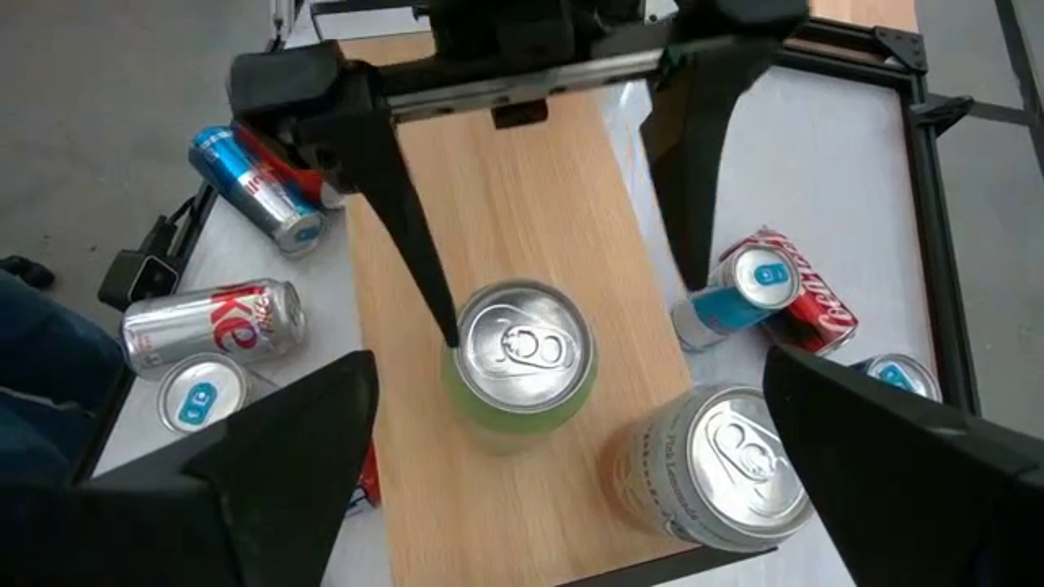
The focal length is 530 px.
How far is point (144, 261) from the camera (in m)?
0.429
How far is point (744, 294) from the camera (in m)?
0.375
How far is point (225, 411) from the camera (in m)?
0.314
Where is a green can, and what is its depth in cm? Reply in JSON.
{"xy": [521, 359], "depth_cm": 20.0}
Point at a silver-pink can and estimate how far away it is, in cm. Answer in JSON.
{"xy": [736, 465], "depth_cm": 19.6}
